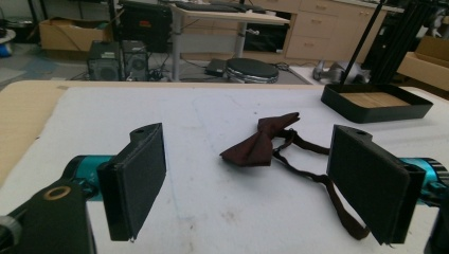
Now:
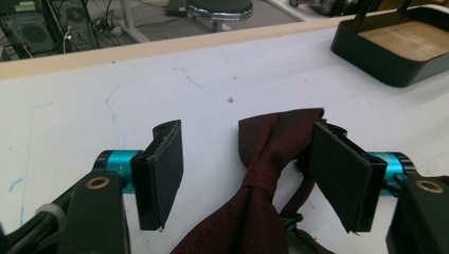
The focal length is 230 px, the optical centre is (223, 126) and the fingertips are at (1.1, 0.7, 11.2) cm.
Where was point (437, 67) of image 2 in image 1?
[380, 114]
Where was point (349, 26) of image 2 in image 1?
[334, 89]
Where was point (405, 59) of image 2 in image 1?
[359, 107]
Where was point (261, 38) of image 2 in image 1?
[277, 89]
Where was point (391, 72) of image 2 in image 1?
[351, 113]
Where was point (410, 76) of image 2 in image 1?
[363, 117]
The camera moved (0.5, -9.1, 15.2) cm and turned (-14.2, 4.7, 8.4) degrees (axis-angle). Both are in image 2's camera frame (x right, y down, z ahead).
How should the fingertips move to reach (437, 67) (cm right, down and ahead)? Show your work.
In image 1: (380, 114)
Lens distortion: small
With the camera's turn undone = (380, 114) rotated by (14.2, -4.7, -8.4) degrees = (354, 35)
Shift in x = 354 - 437 = -83 px
Pixels from centre = 354 - 223 = 131 px
Depth = (focal length * move right - pixels from centre * move ahead) / shift = (230 * 0.5 - 131 * 15.2) / (-83) = (115 - 1991.2) / (-83) = -1876.2 / (-83) = 22.6 cm
Right of the camera ≈ 21.3 cm
Down from the camera ≈ -5.9 cm
From the fingertips = (right, down, depth) - fingertips = (21.3, -5.9, 22.6) - (1.1, 0.7, 11.2) = (20.2, -6.6, 11.4) cm
Is that point where the fingertips would close? no
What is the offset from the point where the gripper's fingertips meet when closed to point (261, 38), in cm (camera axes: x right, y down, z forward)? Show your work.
In image 1: (277, 89)
Lens distortion: small
With the camera's turn undone = (277, 89) rotated by (14.2, -4.7, -8.4) degrees = (250, 21)
Shift in y = 21 - 38 = -17 px
Pixels from centre = 21 - 126 = -105 px
Depth = (focal length * move down - pixels from centre * move ahead) / shift = (230 * (-9.1) - (-105) * 15.2) / (-17) = (-2093 - (-1596)) / (-17) = -497 / (-17) = 29.2 cm
Right of the camera = (x - centre x) * depth / focal length = (261 - 223) * 29.2 / 230 = 4.8 cm
Down from the camera = (y - centre y) * depth / focal length = (38 - 126) * 29.2 / 230 = -11.2 cm
From the fingertips = (right, down, depth) - fingertips = (4.8, -11.2, 29.2) - (1.1, 0.7, 11.2) = (3.7, -11.9, 18.0) cm
Is that point where the fingertips would close? no
